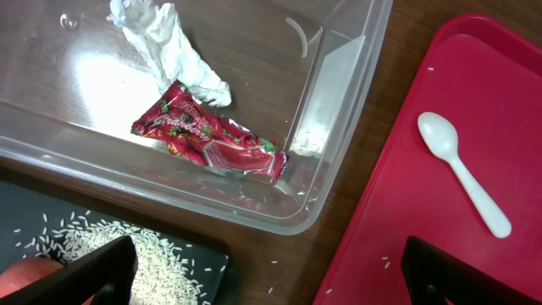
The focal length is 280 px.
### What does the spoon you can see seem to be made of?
It seems to be made of white plastic.

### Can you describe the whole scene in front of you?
I'm looking down at a dark wooden surface with a clear bin holding a shiny red wrapper and a crumpled white tissue or paper. To the right is a red tray with a white spoon on it, and at the lower left is a dark board or tray with a pile of white grains that look like rice and part of a reddish round object. Dark parts that are probably my gripper show at the bottom edge.

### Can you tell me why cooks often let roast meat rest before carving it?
Resting helps the meat hold on to more of its juices when it is cut.

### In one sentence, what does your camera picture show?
It shows a clear container with a red wrapper and crumpled white paper inside, next to a red tray with a white spoon and a dark surface scattered with rice-like grains.

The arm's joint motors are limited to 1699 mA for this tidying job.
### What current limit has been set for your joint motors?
My joint motors are limited to 1699 mA.

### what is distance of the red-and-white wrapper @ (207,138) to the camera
About 9.2 inches.

